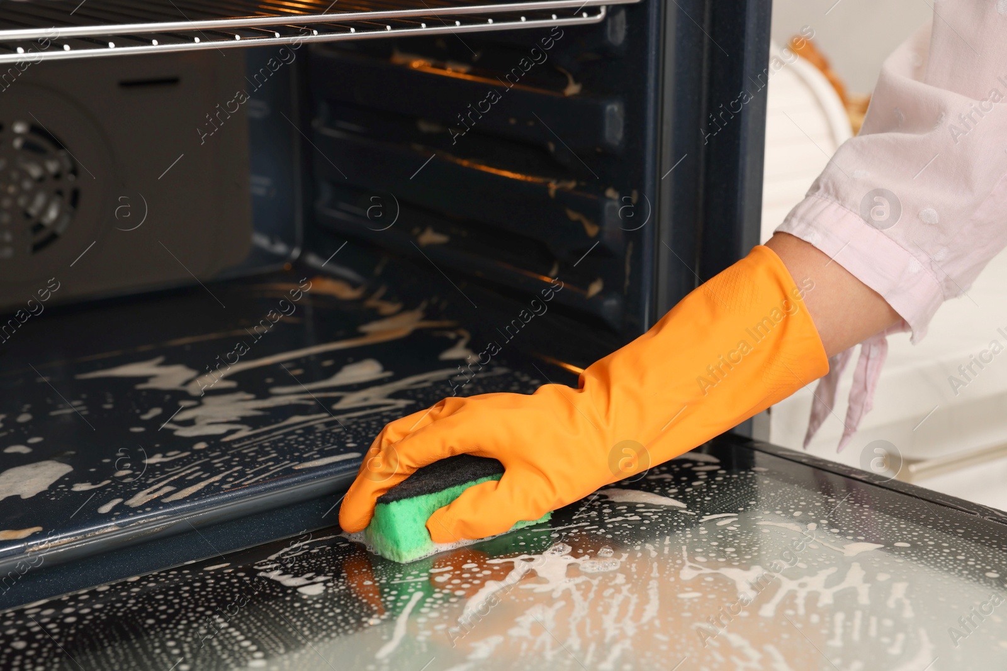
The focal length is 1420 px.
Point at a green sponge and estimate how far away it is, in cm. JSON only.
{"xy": [422, 501], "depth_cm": 73.4}
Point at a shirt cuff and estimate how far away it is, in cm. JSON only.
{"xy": [869, 258], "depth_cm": 75.3}
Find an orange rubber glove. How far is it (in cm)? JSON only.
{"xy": [609, 407], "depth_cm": 76.7}
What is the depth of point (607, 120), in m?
0.849
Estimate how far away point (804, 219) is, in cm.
77.0
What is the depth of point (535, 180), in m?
0.948
